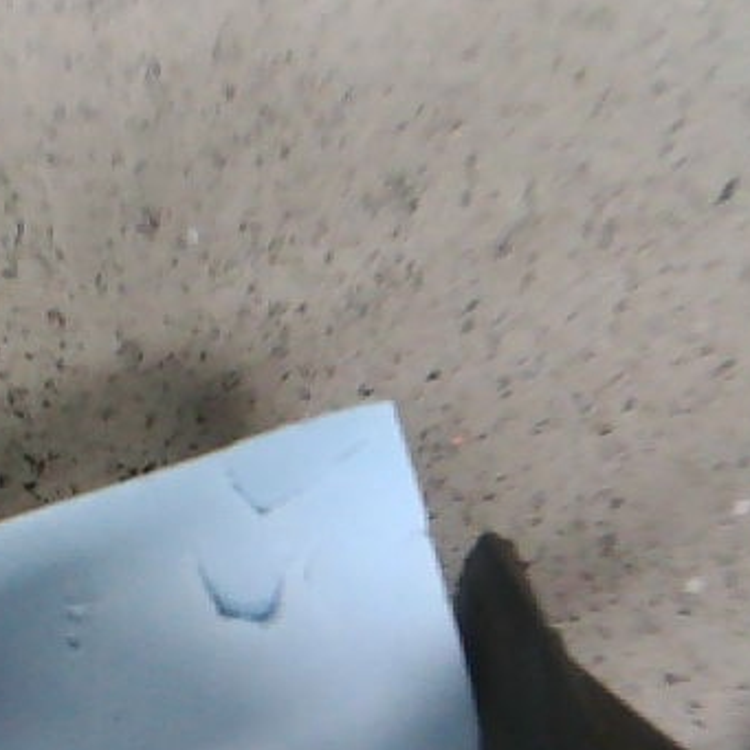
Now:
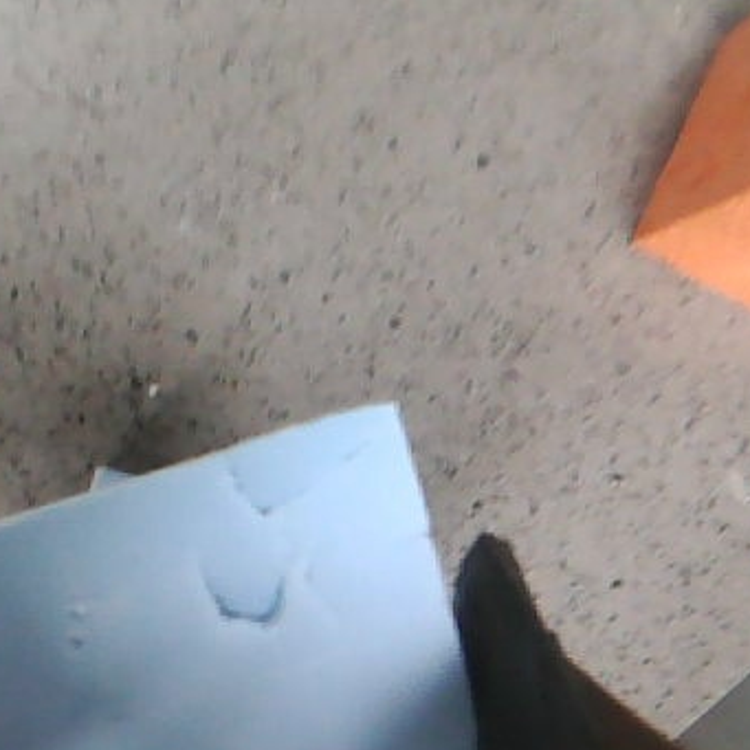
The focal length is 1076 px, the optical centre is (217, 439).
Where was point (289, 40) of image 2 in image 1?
out of view
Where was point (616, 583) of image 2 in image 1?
out of view
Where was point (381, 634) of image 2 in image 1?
moved
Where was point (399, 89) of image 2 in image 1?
out of view
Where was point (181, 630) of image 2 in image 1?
moved
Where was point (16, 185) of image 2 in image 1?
out of view
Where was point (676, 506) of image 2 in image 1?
out of view
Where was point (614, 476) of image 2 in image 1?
out of view
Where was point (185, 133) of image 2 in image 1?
out of view
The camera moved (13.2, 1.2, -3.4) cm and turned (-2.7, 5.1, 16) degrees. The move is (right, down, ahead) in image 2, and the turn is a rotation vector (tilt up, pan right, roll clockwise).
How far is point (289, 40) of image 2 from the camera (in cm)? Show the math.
Match in image 1: out of view, so can't triangulate
Estimated depth ≈ 26.7 cm
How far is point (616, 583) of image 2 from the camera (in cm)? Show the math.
Match in image 1: out of view, so can't triangulate
Estimated depth ≈ 26.7 cm
